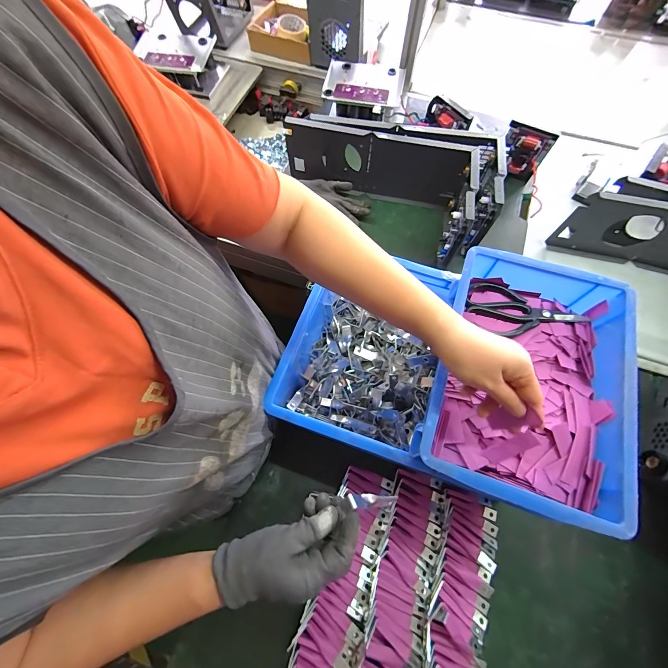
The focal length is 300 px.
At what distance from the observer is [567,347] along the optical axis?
0.399 meters

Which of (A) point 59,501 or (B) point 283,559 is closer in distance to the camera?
(A) point 59,501

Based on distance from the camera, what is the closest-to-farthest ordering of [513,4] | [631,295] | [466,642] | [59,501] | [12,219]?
[12,219] < [59,501] < [631,295] < [466,642] < [513,4]

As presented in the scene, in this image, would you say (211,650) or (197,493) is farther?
(211,650)

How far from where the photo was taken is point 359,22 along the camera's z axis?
0.776 meters

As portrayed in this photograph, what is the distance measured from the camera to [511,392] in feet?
0.942

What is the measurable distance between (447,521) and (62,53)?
62.1cm

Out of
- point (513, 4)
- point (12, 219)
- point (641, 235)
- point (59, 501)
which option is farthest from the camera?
point (513, 4)

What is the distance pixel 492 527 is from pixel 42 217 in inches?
24.81

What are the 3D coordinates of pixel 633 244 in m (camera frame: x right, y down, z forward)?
(0.633, -0.189, 0.640)

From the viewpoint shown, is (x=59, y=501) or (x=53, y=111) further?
(x=59, y=501)

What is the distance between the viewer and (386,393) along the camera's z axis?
551mm

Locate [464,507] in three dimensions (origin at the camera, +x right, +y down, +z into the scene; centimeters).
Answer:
(20.7, 27.5, 48.1)

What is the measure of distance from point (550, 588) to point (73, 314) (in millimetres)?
656

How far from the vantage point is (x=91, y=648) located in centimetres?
26.4

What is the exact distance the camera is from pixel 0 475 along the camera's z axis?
151 mm

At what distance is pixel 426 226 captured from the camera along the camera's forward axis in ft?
2.262

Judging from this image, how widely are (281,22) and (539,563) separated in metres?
1.485

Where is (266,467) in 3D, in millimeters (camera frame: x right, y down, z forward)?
(-117, 230, 521)

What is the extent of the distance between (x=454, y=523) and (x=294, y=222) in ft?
1.633

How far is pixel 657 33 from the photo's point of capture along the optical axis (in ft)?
3.115

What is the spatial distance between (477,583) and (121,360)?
55.2cm

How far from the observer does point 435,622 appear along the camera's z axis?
43.1cm
